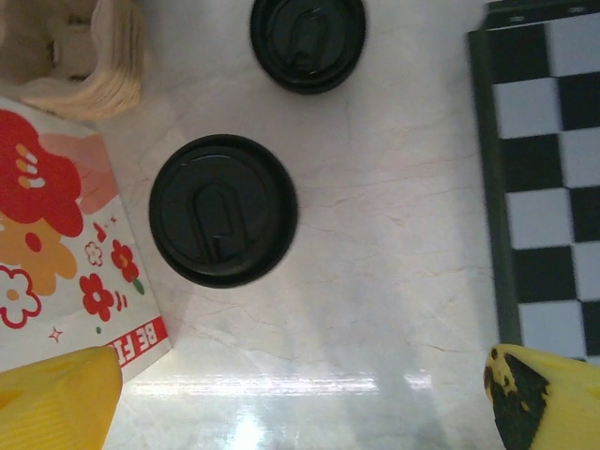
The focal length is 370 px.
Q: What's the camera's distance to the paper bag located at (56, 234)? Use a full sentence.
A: The paper bag located at (56, 234) sits 9.3 in from the camera.
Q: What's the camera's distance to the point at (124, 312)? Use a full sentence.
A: The point at (124, 312) sits 10.8 in from the camera.
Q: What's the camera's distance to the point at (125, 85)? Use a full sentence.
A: The point at (125, 85) sits 10.8 in from the camera.
